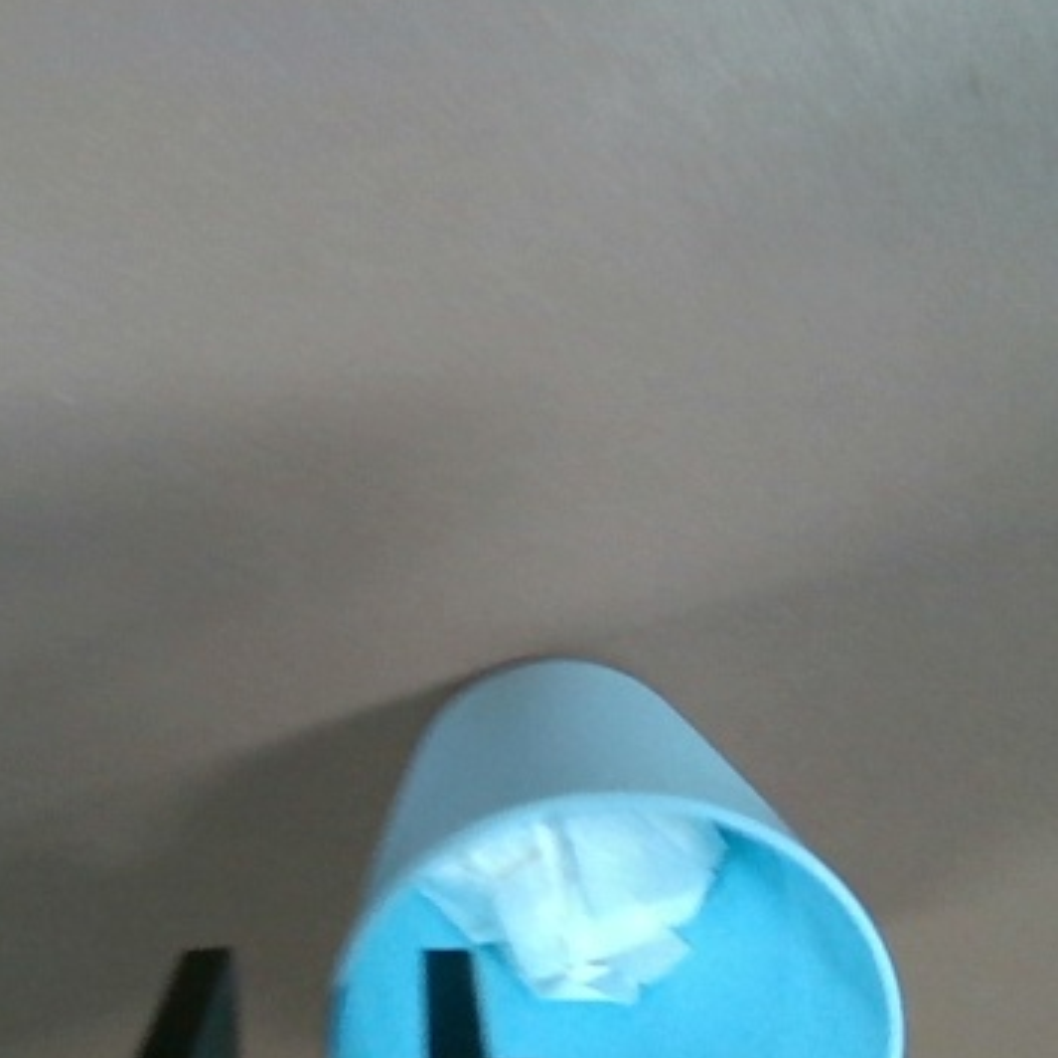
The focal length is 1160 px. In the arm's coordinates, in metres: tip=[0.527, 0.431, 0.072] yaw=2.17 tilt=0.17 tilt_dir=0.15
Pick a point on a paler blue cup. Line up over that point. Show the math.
Paler blue cup: pixel (531, 743)
Spot straight below the gripper: (328, 1005)
Offset right in the image ≈ 0.029 m
Offset up in the image ≈ 0.031 m
Image right, in the arm's axes = (cos(yaw), sin(yaw)) = (cos(2.17), sin(2.17)) = (-0.564, 0.826)
Image up, in the arm's axes = (-sin(yaw), cos(yaw)) = (-0.826, -0.564)
Move = offset right · image right + offset up · image up = 0.029 · (-0.564, 0.826) + 0.031 · (-0.826, -0.564) = (-0.042, 0.006) m
Target = tip + move = (0.527, 0.431) + (-0.042, 0.006) = (0.485, 0.437) m
Distance to move = √((-0.042)² + 0.006²) = 0.042 m
Lined up before moving (within 0.02 m)? 0.042 ≥ 0.02, so no
